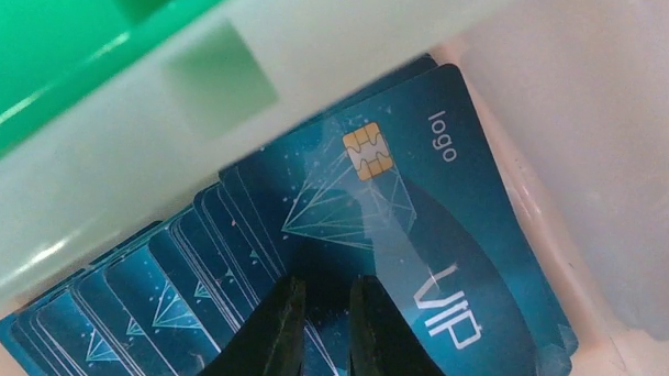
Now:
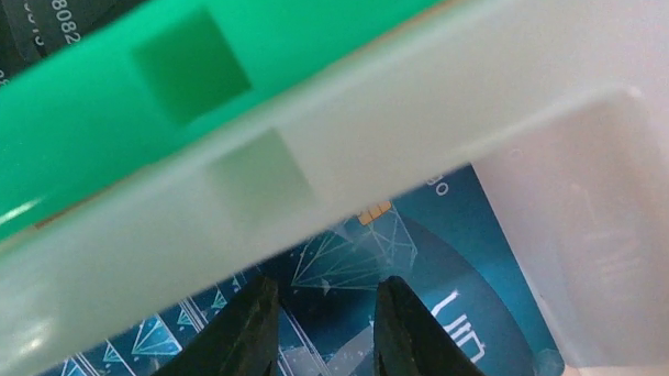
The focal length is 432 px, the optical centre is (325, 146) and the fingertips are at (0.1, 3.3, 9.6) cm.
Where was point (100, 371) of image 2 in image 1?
[124, 344]
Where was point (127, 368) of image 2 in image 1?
[151, 343]
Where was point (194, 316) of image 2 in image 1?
[213, 287]
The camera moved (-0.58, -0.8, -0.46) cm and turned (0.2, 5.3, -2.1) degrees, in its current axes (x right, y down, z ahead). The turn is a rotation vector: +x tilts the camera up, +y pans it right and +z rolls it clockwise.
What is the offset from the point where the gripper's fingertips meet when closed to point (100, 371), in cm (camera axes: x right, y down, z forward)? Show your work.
Same point in image 1: (124, 344)
Lens distortion: small
With the camera's turn undone = (124, 344) rotated by (-0.2, -5.3, 2.1) degrees = (65, 347)
Shift in x = 65 - 100 = -35 px
Pixels from centre = 65 - 325 = -260 px
Depth = (focal length × move right - pixels from centre × move ahead) / shift = (432 × (-0.58) - (-260) × (-0.46)) / (-35) = (-250.56 - 119.6) / (-35) = -370.16 / (-35) = 10.6 cm
Right of the camera = (x - centre x) × depth / focal length = (100 - 325) × 10.6 / 432 = -5.5 cm
Down from the camera = (y - centre y) × depth / focal length = (371 - 146) × 10.6 / 432 = 5.5 cm
Offset = (right, down, depth) - fingertips = (-5.5, 5.5, 10.6) - (0.1, 3.3, 9.6) = (-5.6, 2.2, 1.0) cm
If I closed now, would that point be between the fingertips? no
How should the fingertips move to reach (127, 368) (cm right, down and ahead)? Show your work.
Same point in image 1: (151, 343)
Lens distortion: small
With the camera's turn undone = (151, 343) rotated by (-0.2, -5.3, 2.1) degrees = (95, 346)
Shift in x = 95 - 127 = -32 px
Pixels from centre = 95 - 325 = -230 px
Depth = (focal length × move right - pixels from centre × move ahead) / shift = (432 × (-0.58) - (-230) × (-0.46)) / (-32) = (-250.56 - 105.8) / (-32) = -356.36 / (-32) = 11.1 cm
Right of the camera ≈ -5.2 cm
Down from the camera ≈ 5.8 cm
Offset = (right, down, depth) - fingertips = (-5.2, 5.8, 11.1) - (0.1, 3.3, 9.6) = (-5.3, 2.5, 1.5) cm
If I closed now, would that point be between the fingertips? no
